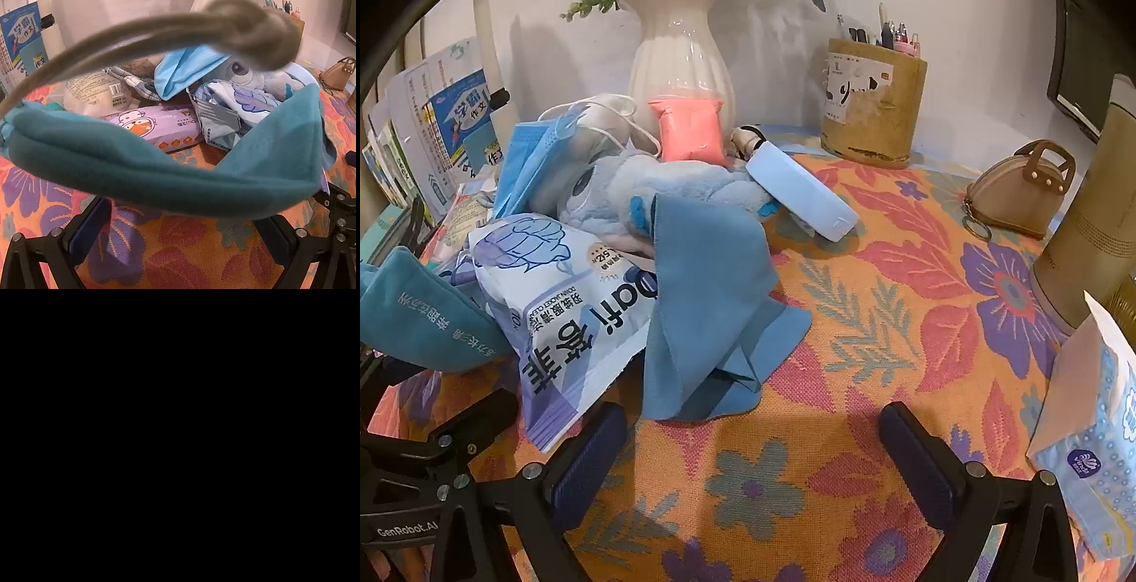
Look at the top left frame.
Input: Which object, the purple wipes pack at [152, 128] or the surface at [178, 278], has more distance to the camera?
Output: the purple wipes pack at [152, 128]
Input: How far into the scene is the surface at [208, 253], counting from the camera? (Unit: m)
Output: 0.089 m
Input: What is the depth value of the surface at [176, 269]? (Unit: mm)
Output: 82 mm
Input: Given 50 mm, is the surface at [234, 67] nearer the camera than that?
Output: no
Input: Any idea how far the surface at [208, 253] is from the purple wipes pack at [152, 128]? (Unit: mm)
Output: 98 mm
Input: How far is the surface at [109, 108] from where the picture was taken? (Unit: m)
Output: 0.133 m
